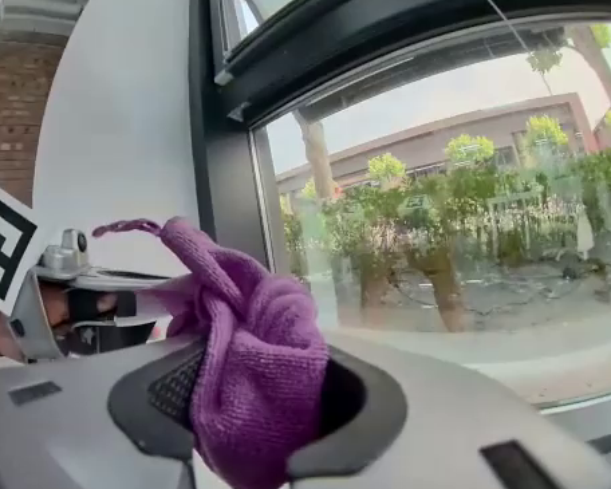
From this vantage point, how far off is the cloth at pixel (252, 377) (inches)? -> 2.8in
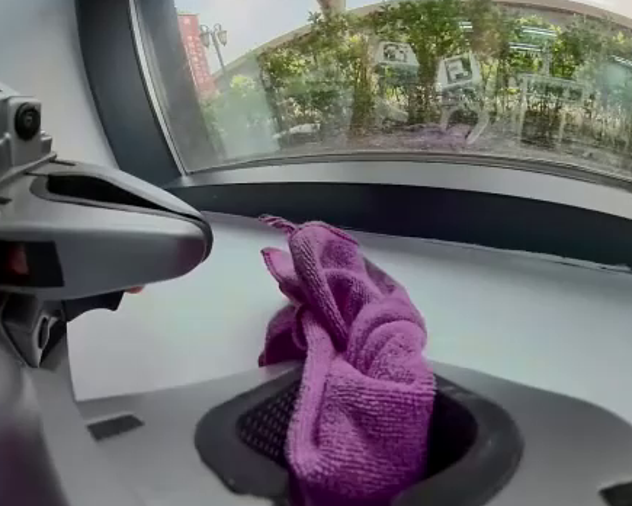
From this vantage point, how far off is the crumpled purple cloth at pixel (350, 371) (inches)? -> 3.1in
